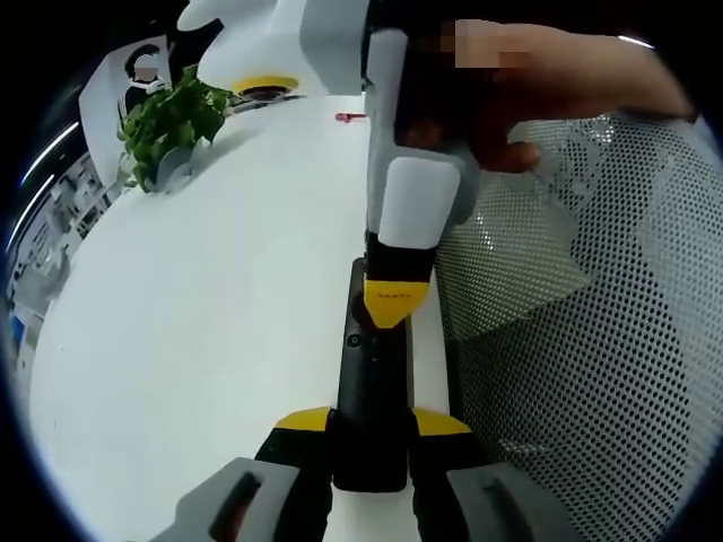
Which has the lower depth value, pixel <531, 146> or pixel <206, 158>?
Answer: Pixel <531, 146>
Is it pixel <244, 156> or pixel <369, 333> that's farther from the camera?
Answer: Pixel <244, 156>
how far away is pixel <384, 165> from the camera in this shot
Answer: 0.06 meters
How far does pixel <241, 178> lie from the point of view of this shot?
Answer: 0.31 meters
